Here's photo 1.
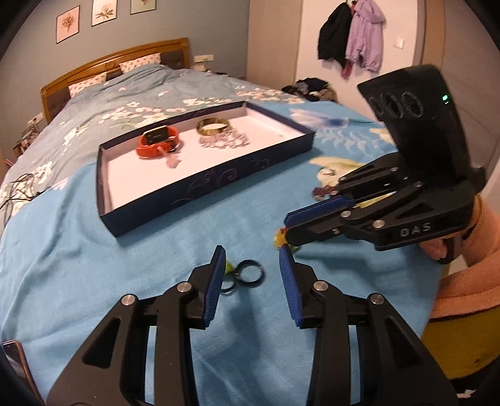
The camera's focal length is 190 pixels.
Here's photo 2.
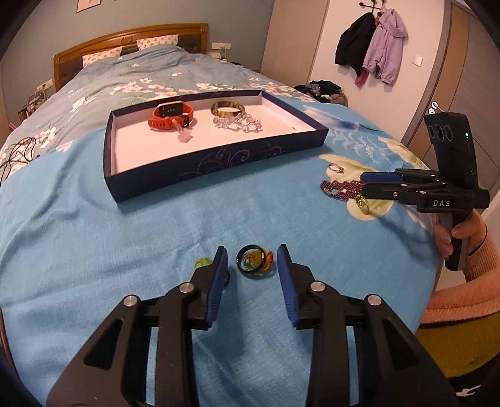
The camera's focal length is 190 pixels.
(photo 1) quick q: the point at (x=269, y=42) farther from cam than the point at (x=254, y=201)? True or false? true
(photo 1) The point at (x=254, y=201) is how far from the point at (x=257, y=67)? about 101.3 inches
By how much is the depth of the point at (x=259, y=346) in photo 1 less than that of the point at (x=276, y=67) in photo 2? 75.5 inches
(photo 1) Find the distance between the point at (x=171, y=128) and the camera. about 10.9 inches
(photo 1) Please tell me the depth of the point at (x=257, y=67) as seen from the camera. about 82.0 inches
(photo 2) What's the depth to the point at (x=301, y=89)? about 61.7 inches
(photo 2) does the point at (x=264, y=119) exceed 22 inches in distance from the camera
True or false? false
